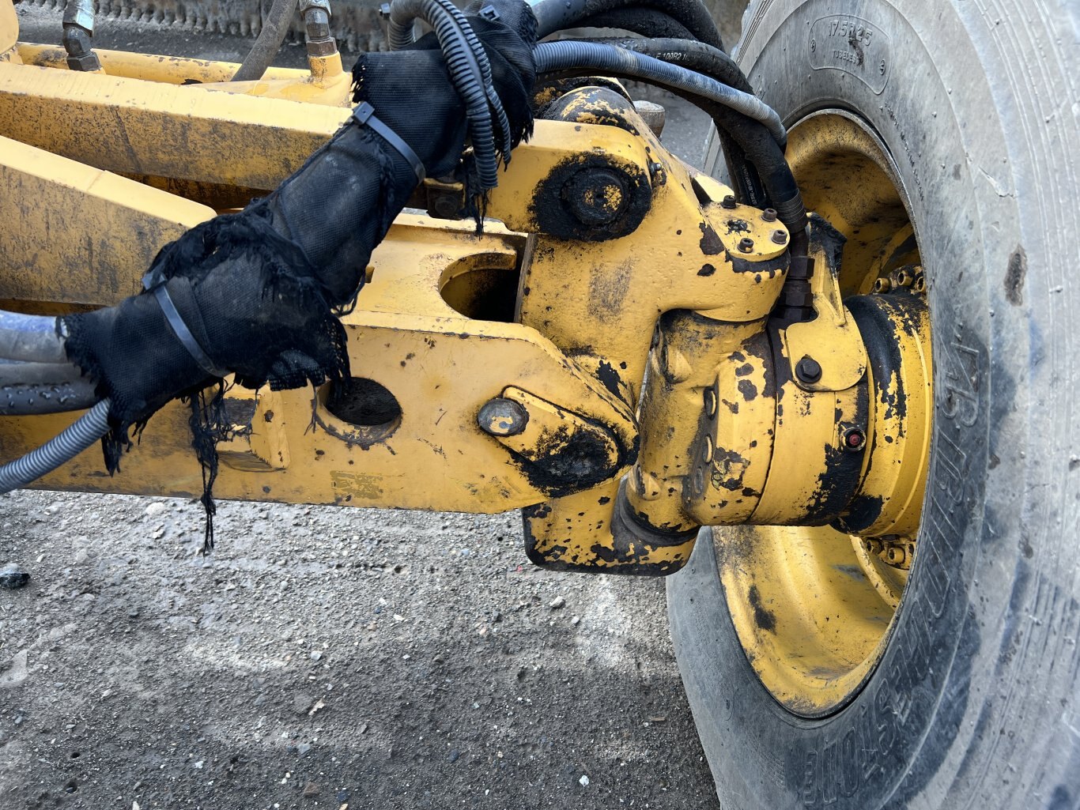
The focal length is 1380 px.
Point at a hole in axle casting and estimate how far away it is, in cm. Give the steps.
Location: (483, 286)
Edges: (439, 288), (519, 284)
Size in the image = sqrt((519 - 439)^2 + (288 - 284)^2) = 80 px
Real size: about 8.6 cm
Depth = focal length * real size / size in the image = 1380 * 8.6 / 80 = 148.3 cm
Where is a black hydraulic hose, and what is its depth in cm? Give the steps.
Location: (740, 152)
Edges: (558, 42), (807, 236)
Size in the image = sqrt((807 - 558)^2 + (236 - 42)^2) = 316 px
Real size: about 33.4 cm
Depth = focal length * real size / size in the image = 1380 * 33.4 / 316 = 145.9 cm
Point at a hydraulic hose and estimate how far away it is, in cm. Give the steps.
Location: (655, 74)
Edges: (540, 44), (778, 115)
Size in the image = sqrt((778 - 540)^2 + (115 - 44)^2) = 248 px
Real size: about 24.0 cm
Depth = focal length * real size / size in the image = 1380 * 24.0 / 248 = 133.5 cm
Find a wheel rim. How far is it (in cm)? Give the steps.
Location: (826, 568)
Edges: (805, 715), (856, 119)
Size in the image = sqrt((856 - 805)^2 + (715 - 119)^2) = 598 px
Real size: about 72.4 cm
Depth = focal length * real size / size in the image = 1380 * 72.4 / 598 = 167.1 cm
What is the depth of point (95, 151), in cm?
130.5
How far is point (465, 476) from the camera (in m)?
1.37
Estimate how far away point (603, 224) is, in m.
1.30
